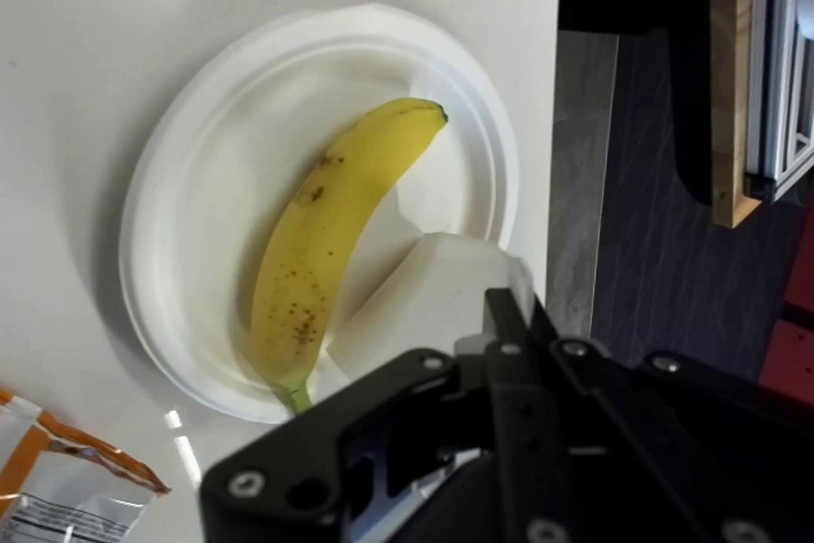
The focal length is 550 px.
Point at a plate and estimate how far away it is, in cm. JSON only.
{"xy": [136, 249], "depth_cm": 23.3}
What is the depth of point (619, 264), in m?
2.025
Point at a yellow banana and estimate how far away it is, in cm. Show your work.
Position in the image: (321, 234)
Edges: (261, 379), (396, 99)
Size in the image = √((396 − 261)² + (379 − 99)²) = 311 px
Real size ≈ 15.9 cm
Distance from the camera = focal length × real size ÷ size in the image = 550 × 15.9 ÷ 311 = 28.1 cm
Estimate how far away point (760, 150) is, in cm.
67.4
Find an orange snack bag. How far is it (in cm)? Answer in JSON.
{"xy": [35, 468], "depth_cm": 22.4}
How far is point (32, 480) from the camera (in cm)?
22.1
